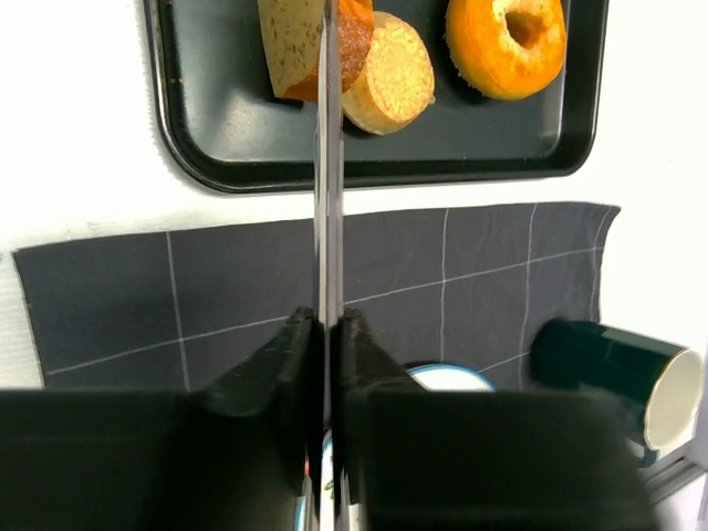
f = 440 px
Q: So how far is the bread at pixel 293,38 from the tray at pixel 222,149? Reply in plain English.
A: Close to 7.1 centimetres.
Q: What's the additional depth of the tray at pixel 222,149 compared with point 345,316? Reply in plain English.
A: It's 11.1 centimetres farther away.
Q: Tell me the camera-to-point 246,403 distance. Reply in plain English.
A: Estimated at 7.0 centimetres.
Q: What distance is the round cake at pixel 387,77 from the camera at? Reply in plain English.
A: Looks like 24.3 centimetres.
